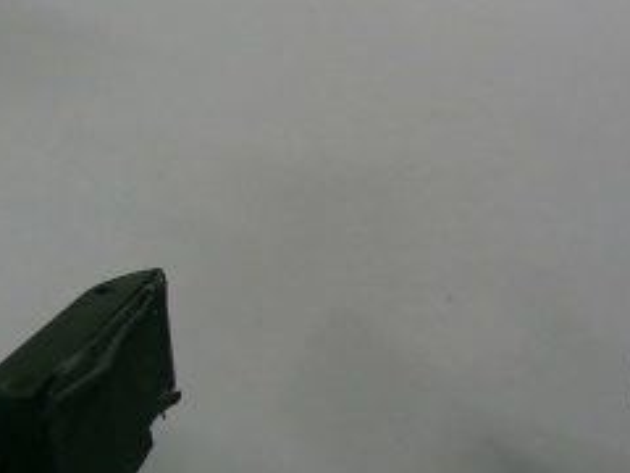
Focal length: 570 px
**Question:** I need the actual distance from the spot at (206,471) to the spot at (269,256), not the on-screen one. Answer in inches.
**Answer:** 2.3 in.

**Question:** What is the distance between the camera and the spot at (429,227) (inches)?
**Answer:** 6.3 in.

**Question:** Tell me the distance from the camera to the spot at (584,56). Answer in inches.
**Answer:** 7.7 in.

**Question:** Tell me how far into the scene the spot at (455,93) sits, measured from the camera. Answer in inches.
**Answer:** 7.4 in.

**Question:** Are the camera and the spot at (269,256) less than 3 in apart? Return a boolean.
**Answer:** False

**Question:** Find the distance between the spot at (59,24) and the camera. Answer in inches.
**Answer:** 8.5 in.

